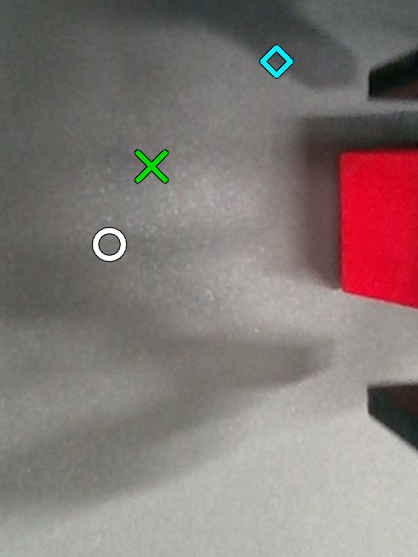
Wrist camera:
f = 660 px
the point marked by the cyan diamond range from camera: 13.6 cm
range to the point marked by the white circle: 11.9 cm
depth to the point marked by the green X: 12.2 cm
